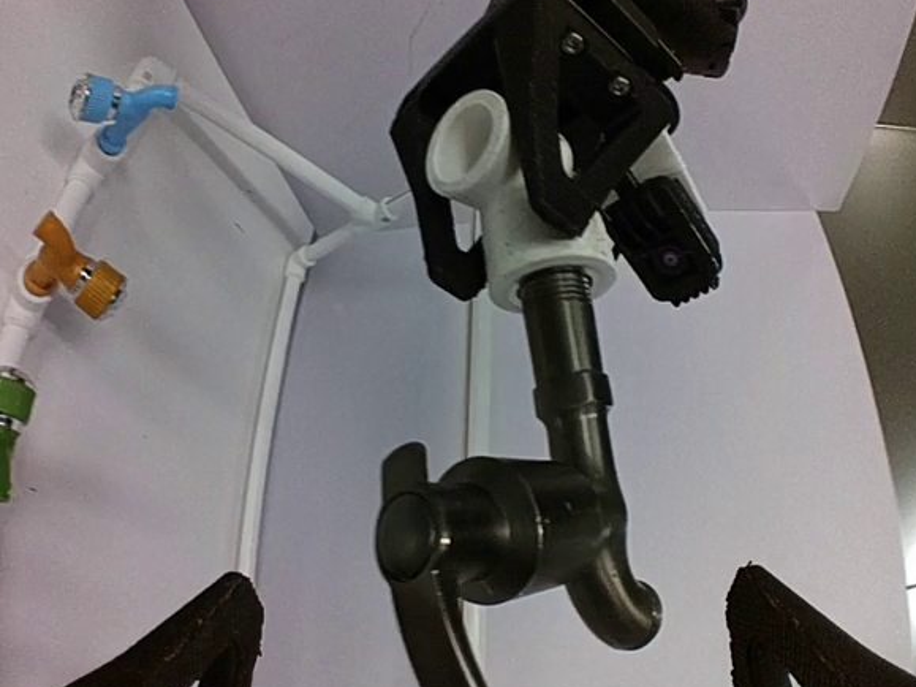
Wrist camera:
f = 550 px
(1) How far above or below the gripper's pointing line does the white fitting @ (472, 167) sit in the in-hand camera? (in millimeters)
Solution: up 63
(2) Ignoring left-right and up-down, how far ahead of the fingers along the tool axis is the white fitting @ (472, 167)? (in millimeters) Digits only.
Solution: 92
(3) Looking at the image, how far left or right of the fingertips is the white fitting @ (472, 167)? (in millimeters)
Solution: left 8
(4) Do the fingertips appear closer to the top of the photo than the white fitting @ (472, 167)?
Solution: no
